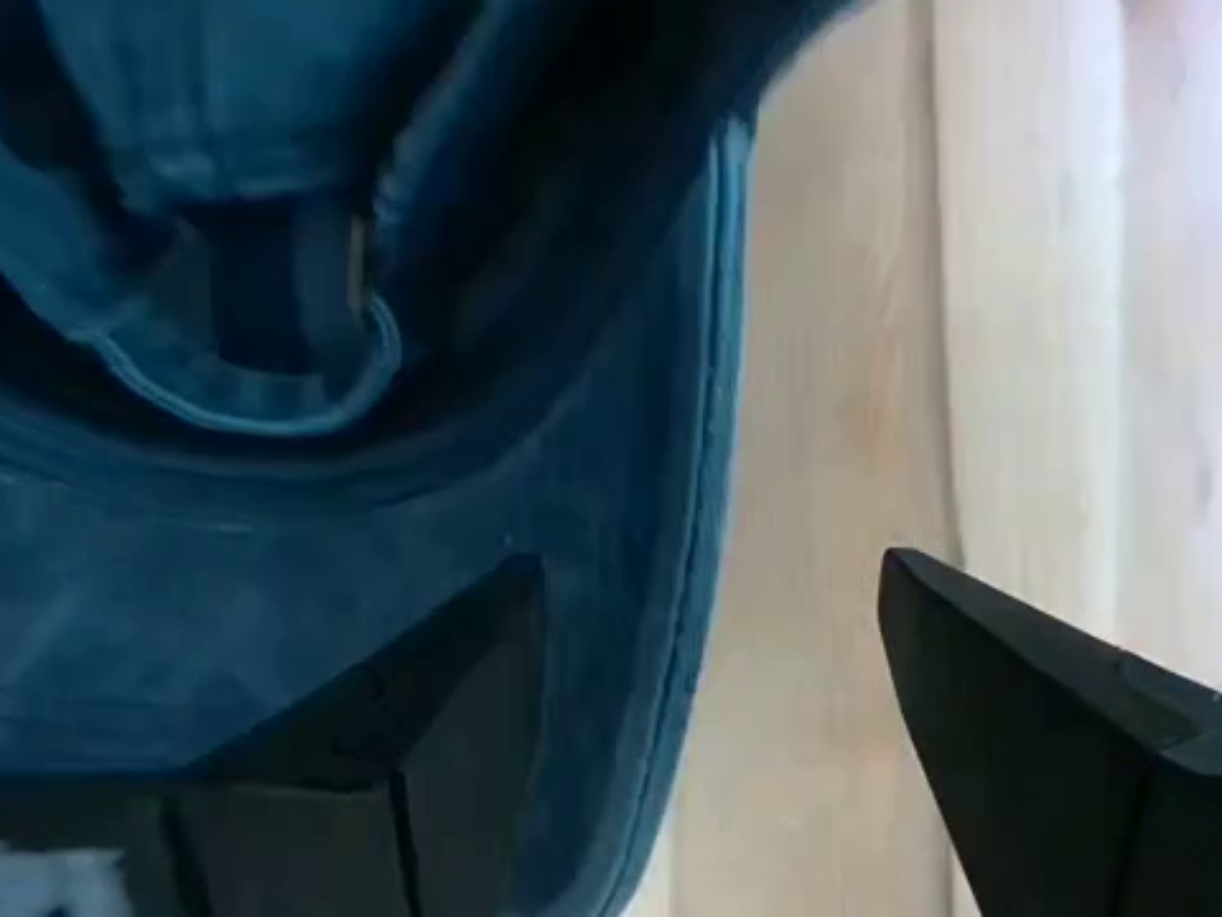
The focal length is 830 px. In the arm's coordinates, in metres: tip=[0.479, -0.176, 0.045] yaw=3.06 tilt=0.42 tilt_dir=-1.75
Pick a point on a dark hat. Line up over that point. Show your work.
Dark hat: at (291, 255)
Going straight down, the gripper lands at: (695, 571)
Error right in the picture ≈ -0.071 m
Error up in the picture ≈ 0.055 m
Picture right, in the arm's axes = (cos(yaw), sin(yaw)) = (cos(3.06), sin(3.06)) = (-0.997, 0.082)
Picture up, in the arm's axes = (-sin(yaw), cos(yaw)) = (-0.082, -0.997)
Move = error right · picture right + error up · picture up = -0.071 · (-0.997, 0.082) + 0.055 · (-0.082, -0.997) = (0.066, -0.061) m
Target = tip + move = (0.479, -0.176) + (0.066, -0.061) = (0.545, -0.237) m
Length of the move = √(0.066² + (-0.061)²) = 0.090 m
Lined up before the move (within 0.02 m)? 0.090 ≥ 0.02, so no
